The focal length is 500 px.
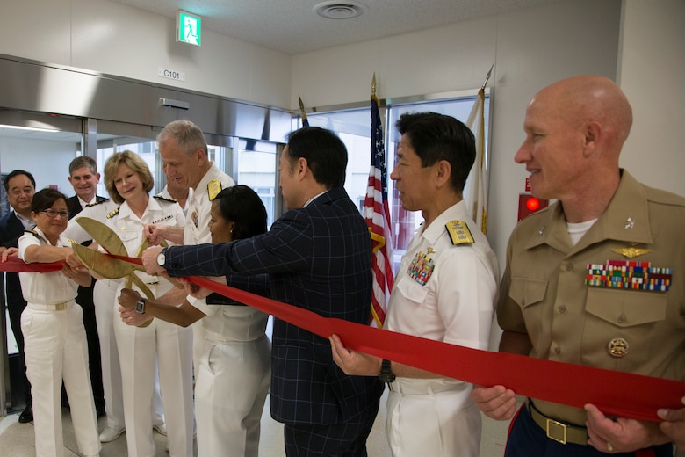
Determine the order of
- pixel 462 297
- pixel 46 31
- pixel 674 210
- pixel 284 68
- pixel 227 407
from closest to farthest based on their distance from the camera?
pixel 674 210
pixel 462 297
pixel 227 407
pixel 46 31
pixel 284 68

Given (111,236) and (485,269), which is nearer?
(485,269)

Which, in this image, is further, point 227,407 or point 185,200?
point 185,200

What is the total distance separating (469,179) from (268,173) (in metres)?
2.45

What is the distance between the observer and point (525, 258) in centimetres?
137

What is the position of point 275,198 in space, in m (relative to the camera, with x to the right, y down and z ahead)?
(-0.80, -0.36, 5.93)

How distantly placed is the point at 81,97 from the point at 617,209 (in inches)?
164

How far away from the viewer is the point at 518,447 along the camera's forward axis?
1366 mm

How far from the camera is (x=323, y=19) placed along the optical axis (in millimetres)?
4613

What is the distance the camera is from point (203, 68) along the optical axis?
4.97m

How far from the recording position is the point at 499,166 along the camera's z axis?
4.41m

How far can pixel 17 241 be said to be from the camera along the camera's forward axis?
11.2ft

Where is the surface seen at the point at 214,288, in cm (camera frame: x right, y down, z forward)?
(-51, 24, 198)

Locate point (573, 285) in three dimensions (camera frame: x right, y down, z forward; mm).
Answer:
(569, 139, 1228)

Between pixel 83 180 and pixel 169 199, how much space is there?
75 cm

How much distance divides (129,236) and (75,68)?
186 centimetres

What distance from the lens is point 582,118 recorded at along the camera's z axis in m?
1.16

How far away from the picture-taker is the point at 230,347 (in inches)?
81.9

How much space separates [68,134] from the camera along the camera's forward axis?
416cm

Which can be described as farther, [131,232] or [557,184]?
[131,232]

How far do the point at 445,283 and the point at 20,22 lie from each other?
156 inches

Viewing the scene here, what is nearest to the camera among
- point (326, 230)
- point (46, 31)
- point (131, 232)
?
point (326, 230)

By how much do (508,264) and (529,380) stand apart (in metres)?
0.38
